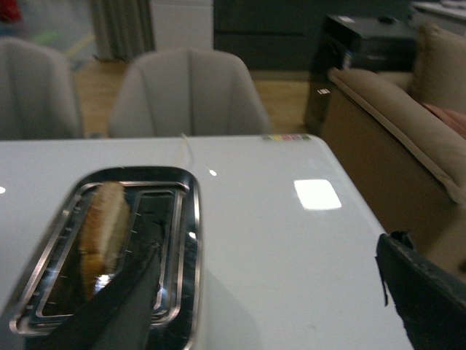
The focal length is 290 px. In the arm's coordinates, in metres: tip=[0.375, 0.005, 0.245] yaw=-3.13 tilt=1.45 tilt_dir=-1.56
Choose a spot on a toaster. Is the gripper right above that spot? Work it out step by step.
Toaster: pixel (186, 241)
Where the gripper would land: below the image
Offset right in the image: about -0.048 m
Offset up in the image: about 0.118 m
Image right, in the arm's axes = (cos(yaw), sin(yaw)) = (cos(-3.13), sin(-3.13)) = (-1.000, -0.012)
Image up, in the arm's axes = (-sin(yaw), cos(yaw)) = (0.012, -1.000)
Move = offset right * image right + offset up * image up = -0.048 * (-1.000, -0.012) + 0.118 * (0.012, -1.000) = (0.049, -0.117) m
Target = tip + move = (0.375, 0.005) + (0.049, -0.117) = (0.424, -0.112) m
Distance to move = sqrt(0.049^2 + (-0.117)^2) = 0.127 m
Lined up (within 0.02 m)? 0.127 >= 0.02, so no
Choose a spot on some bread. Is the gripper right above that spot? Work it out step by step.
Bread: pixel (103, 227)
Where the gripper would land: below the image
Offset right in the image: about -0.119 m
Offset up in the image: about 0.109 m
Image right, in the arm's axes = (cos(yaw), sin(yaw)) = (cos(-3.13), sin(-3.13)) = (-1.000, -0.012)
Image up, in the arm's axes = (-sin(yaw), cos(yaw)) = (0.012, -1.000)
Move = offset right * image right + offset up * image up = -0.119 * (-1.000, -0.012) + 0.109 * (0.012, -1.000) = (0.120, -0.108) m
Target = tip + move = (0.375, 0.005) + (0.120, -0.108) = (0.495, -0.103) m
Distance to move = sqrt(0.120^2 + (-0.108)^2) = 0.161 m
Lined up (within 0.02 m)? 0.161 >= 0.02, so no
